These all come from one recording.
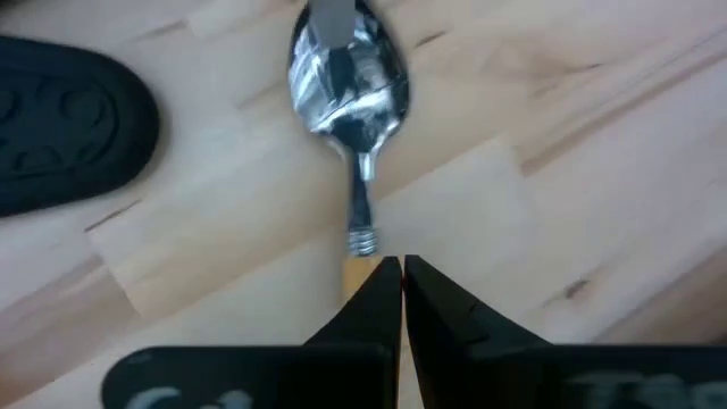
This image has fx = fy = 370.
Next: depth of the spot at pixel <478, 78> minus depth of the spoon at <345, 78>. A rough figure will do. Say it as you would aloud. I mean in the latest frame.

Twenty millimetres

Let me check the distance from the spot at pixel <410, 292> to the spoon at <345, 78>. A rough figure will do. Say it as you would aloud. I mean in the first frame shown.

Seventy-five millimetres

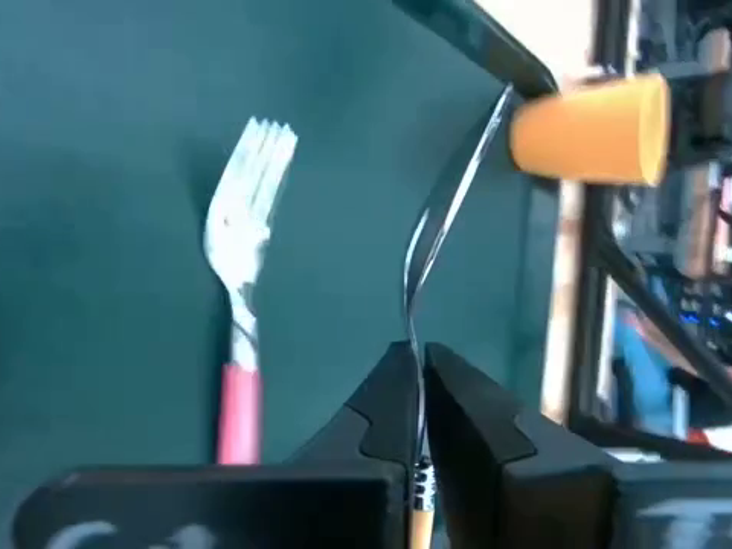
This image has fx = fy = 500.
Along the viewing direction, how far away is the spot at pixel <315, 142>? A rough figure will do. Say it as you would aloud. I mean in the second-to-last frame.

One hundred thirty-four millimetres

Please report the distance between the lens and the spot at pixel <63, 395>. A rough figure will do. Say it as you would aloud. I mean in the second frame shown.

One hundred sixty-seven millimetres

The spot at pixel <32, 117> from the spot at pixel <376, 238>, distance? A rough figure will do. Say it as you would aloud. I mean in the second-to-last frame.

One hundred fourteen millimetres

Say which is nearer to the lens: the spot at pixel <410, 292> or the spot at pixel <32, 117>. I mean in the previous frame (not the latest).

The spot at pixel <410, 292>

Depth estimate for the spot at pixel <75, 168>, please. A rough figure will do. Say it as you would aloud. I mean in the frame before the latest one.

One hundred twelve millimetres

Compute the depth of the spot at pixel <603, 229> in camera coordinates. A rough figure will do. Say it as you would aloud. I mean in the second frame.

Five hundred sixty-four millimetres

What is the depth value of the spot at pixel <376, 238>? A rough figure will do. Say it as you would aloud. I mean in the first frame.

One hundred thirty-eight millimetres

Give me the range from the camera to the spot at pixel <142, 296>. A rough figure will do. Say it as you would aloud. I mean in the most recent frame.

One hundred eighty-five millimetres

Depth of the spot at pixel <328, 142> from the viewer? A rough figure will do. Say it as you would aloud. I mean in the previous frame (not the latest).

One hundred twenty-seven millimetres

